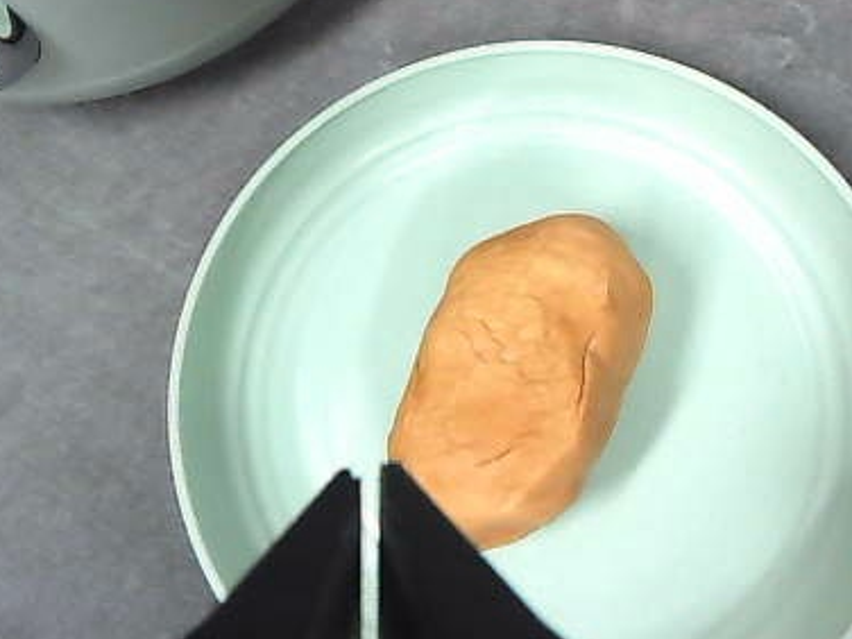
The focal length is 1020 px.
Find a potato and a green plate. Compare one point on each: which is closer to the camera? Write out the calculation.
Potato: pixel (535, 336), depth: about 24.5 cm
Green plate: pixel (721, 563), depth: about 27.0 cm
Compare the depths: 24.5 < 27.0
Closer: potato
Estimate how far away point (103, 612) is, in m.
0.310
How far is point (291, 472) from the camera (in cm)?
30.4
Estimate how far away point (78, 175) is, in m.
0.357
